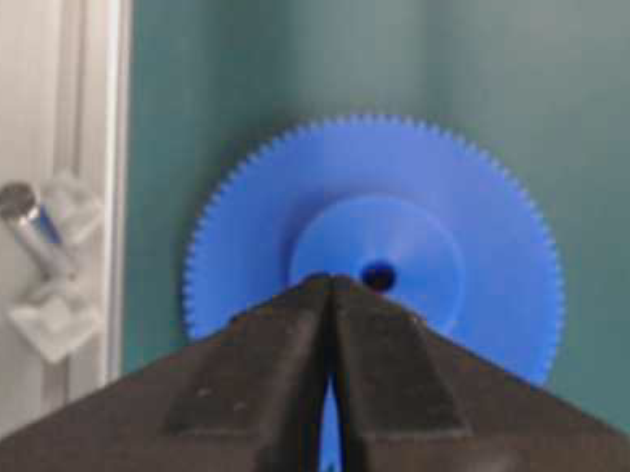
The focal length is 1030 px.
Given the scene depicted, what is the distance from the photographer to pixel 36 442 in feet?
0.33

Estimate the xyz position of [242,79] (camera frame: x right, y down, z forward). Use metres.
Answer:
(-0.026, -0.056, 0.368)

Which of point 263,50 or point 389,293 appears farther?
point 263,50

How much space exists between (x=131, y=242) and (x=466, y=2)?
0.16m

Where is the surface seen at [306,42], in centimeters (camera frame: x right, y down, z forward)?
(-0.3, -7.0, 37.6)

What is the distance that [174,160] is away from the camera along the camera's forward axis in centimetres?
35.1

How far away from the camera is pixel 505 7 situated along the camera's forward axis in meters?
0.39

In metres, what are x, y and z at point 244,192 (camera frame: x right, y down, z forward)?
(-0.023, -0.014, 0.331)

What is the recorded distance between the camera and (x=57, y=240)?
0.30 metres

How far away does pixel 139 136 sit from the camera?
0.35 m

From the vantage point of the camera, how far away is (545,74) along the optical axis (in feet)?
1.23

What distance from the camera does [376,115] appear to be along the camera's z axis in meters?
0.36

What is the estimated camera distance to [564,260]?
336mm

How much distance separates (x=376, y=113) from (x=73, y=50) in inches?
4.15

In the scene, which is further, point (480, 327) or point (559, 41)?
point (559, 41)

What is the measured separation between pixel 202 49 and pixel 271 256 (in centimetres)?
9.3

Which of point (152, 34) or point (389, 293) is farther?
point (152, 34)

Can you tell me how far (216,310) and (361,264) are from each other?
0.05 meters

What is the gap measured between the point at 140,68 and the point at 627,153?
6.88 inches

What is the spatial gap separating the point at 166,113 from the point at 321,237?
3.16 inches

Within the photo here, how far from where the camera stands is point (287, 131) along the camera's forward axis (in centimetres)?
35.8
